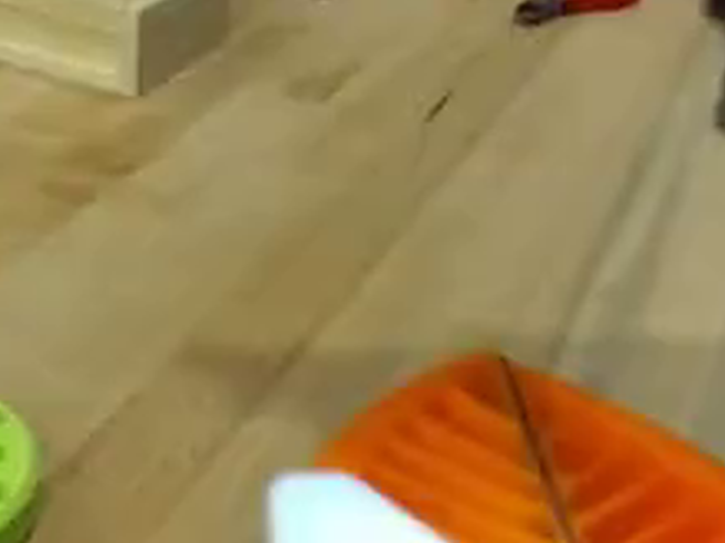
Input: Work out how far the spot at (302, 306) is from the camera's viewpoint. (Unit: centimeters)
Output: Roughly 51.2 centimeters.
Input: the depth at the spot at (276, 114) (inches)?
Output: Roughly 26.5 inches.
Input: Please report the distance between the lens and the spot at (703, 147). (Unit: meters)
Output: Roughly 0.698 meters.
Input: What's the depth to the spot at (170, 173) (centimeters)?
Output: Roughly 59.7 centimeters.
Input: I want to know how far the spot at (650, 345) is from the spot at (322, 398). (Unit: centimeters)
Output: Roughly 14.9 centimeters.
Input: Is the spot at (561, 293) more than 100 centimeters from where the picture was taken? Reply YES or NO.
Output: NO.
